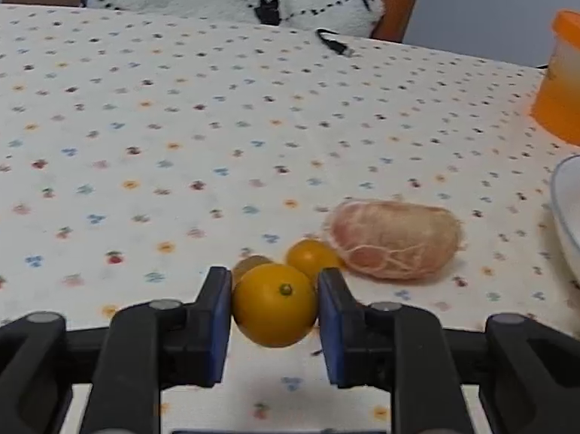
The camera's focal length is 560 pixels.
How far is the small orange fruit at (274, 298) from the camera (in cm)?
14.0
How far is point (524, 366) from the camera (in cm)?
7.8
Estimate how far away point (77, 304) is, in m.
0.218
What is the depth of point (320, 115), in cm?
40.4
